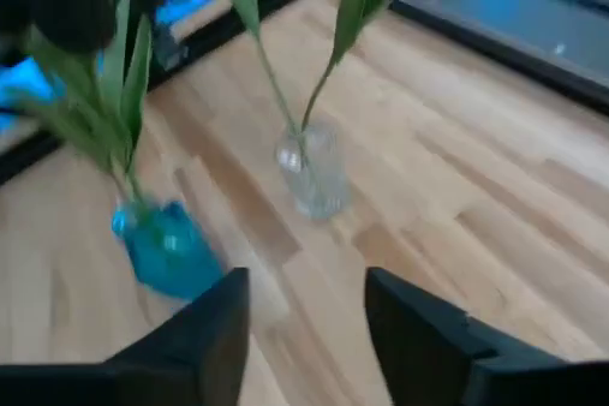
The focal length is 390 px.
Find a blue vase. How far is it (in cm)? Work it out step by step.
Position in the image: (174, 260)
Edge pixels: (132, 265), (201, 230)
Apparent size = √((201 - 132)² + (265 - 230)²) = 77 px
Actual size ≈ 6.7 cm
Depth = focal length · actual size / apparent size = 390 · 6.7 / 77 = 33.9 cm
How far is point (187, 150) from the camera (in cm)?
57.0
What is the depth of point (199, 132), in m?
0.584
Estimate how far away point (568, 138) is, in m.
0.387
